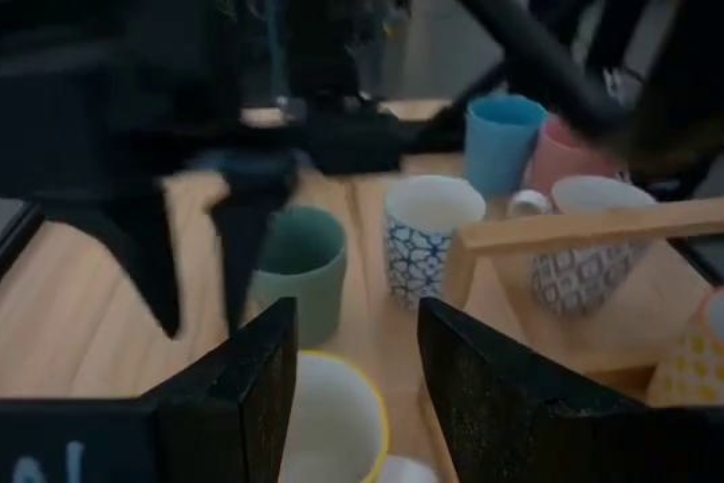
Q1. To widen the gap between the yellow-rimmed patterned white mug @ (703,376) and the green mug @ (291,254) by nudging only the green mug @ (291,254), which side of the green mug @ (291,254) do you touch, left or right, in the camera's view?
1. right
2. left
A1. 1

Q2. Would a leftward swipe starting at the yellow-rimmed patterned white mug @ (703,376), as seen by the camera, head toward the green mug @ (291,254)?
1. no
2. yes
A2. 2

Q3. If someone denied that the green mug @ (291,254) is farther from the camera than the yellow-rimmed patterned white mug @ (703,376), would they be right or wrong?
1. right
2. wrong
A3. 2

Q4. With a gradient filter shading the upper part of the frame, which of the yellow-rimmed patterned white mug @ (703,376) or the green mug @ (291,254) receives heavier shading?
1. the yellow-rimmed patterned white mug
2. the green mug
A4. 2

